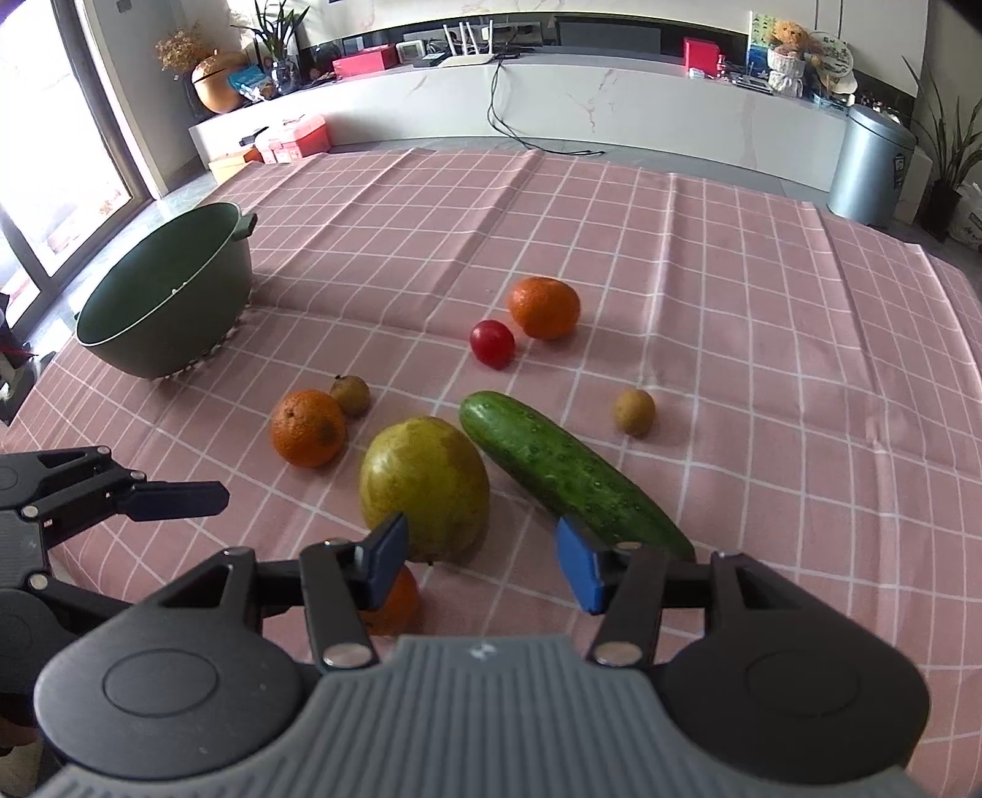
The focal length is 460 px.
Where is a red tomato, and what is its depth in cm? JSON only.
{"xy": [493, 344], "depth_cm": 29.2}
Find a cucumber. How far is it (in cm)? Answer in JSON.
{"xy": [571, 470], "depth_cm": 21.1}
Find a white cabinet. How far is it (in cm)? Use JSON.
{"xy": [614, 105], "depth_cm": 128.1}
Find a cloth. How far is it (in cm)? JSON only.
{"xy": [768, 307], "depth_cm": 30.9}
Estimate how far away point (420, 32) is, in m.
1.415
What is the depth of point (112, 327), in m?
0.345
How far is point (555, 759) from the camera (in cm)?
3.6
